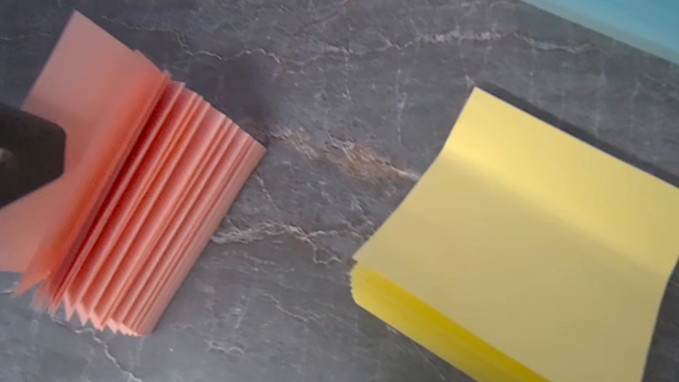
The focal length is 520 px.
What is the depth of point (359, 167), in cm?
18.3
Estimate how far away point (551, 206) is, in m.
0.158
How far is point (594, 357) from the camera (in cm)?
13.1
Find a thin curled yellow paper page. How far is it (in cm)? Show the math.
Location: (533, 237)
Edge pixels: (411, 192), (657, 316)
Size in pixels = √((657 − 411)² + (316 − 192)²) = 275 px
Physical size ≈ 7.6 cm
Depth = focal length × physical size ÷ size in pixels = 520 × 7.6 ÷ 275 = 14.4 cm
